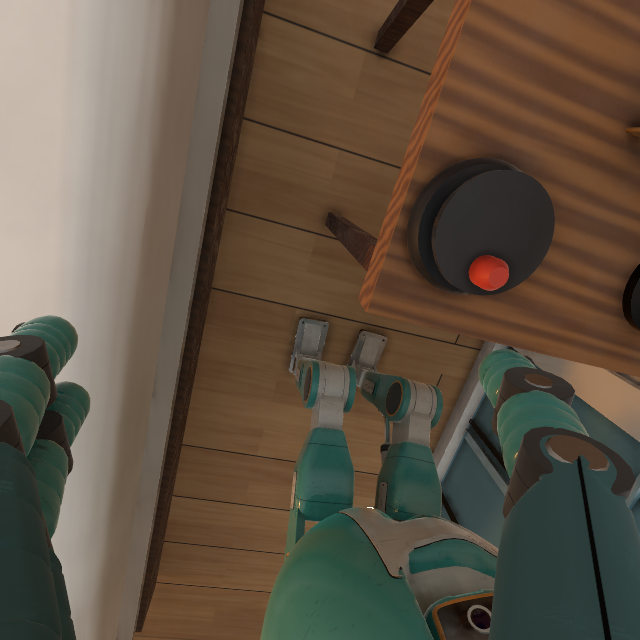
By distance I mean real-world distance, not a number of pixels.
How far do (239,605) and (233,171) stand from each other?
5.918 feet

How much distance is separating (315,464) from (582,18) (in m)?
0.695

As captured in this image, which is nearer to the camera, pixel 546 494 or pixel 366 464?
pixel 546 494

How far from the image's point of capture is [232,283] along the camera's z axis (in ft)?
3.772

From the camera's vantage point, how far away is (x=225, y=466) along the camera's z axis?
1393 mm

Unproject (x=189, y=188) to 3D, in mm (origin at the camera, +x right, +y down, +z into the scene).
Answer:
(-280, -282, 803)

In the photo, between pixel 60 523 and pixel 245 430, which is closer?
pixel 60 523

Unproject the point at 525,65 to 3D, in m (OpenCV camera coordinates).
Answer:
(0.164, -0.203, 0.299)

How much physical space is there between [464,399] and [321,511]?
84.0 centimetres

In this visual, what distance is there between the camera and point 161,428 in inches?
39.71

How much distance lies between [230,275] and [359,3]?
776mm

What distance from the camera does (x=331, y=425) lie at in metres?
0.765

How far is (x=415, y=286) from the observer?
0.357 metres

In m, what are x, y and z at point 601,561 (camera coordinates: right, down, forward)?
(0.041, 0.035, 0.055)

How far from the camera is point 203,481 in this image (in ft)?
4.620

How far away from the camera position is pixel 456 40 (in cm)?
28.9

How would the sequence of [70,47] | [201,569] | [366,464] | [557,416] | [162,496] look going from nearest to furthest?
[557,416]
[70,47]
[162,496]
[366,464]
[201,569]

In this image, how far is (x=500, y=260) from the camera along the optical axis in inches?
11.39

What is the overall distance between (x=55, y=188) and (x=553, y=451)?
1.667 feet

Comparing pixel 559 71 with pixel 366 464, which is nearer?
pixel 559 71

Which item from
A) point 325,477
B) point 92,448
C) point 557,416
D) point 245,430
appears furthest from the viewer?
point 245,430

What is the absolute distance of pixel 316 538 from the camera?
529 millimetres

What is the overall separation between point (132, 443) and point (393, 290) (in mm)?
585
